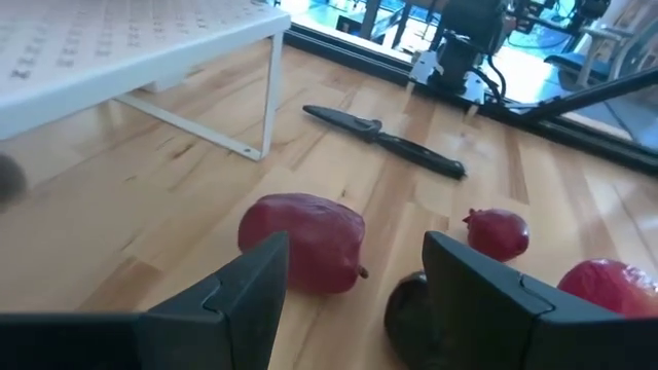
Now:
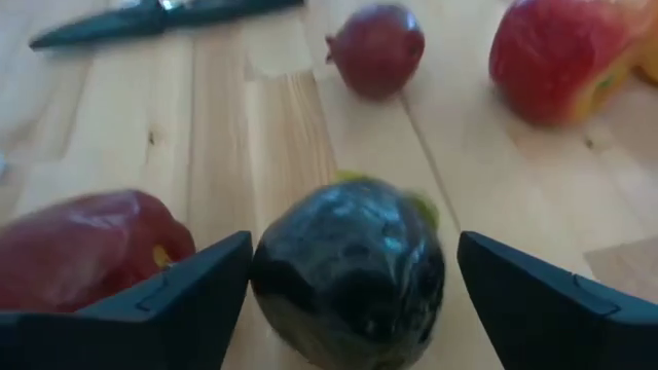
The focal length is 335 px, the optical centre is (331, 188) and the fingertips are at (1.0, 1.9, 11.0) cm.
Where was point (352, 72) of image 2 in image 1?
[477, 237]
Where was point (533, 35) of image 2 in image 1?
[592, 282]
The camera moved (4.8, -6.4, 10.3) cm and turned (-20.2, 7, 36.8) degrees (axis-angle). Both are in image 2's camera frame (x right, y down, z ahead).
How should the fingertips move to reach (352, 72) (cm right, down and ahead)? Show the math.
In image 1: (477, 237)
Lens distortion: small
Without the rotation = (477, 237) rotated by (20.2, -7, -36.8) degrees = (402, 39)
Parallax in x = 402 - 352 = 50 px
Pixels from centre = 402 - 331 = 71 px
Depth = (focal length * move right - pixels from centre * move ahead) / parallax = (335 * 4.8 - 71 * 10.3) / 50 = (1608 - 731.3) / 50 = 876.7 / 50 = 17.5 cm
Right of the camera = (x - centre x) * depth / focal length = (352 - 331) * 17.5 / 335 = 1.1 cm
Down from the camera = (y - centre y) * depth / focal length = (72 - 188) * 17.5 / 335 = -6.1 cm
Offset = (right, down, depth) - fingertips = (1.1, -6.1, 17.5) - (1.0, 1.9, 11.0) = (0.1, -8.0, 6.5) cm
If I closed now, would that point be between the fingertips? no
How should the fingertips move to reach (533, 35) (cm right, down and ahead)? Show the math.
In image 1: (592, 282)
Lens distortion: small
Without the rotation = (592, 282) rotated by (20.2, -7, -36.8) degrees = (512, 11)
Parallax in y = 11 - 35 = -24 px
Pixels from centre = 11 - 188 = -177 px
Depth = (focal length * move down - pixels from centre * move ahead) / parallax = (335 * (-6.4) - (-177) * 10.3) / (-24) = (-2144 - (-1823.1)) / (-24) = -320.9 / (-24) = 13.4 cm
Right of the camera ≈ 8.2 cm
Down from the camera ≈ -6.2 cm
Offset = (right, down, depth) - fingertips = (8.2, -6.2, 13.4) - (1.0, 1.9, 11.0) = (7.2, -8.1, 2.4) cm
If I closed now, would that point be between the fingertips? no
